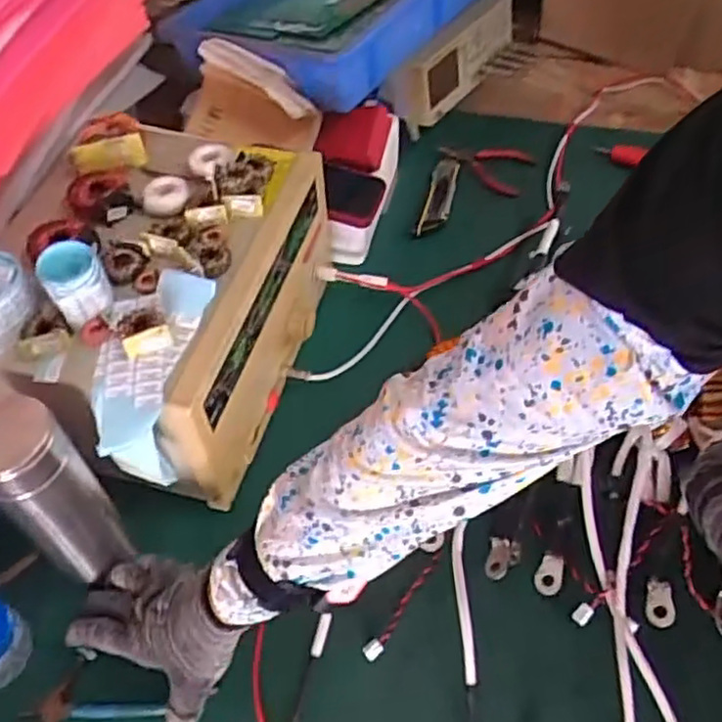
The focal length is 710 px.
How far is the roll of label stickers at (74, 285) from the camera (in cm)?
55.3
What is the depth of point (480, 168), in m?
0.90
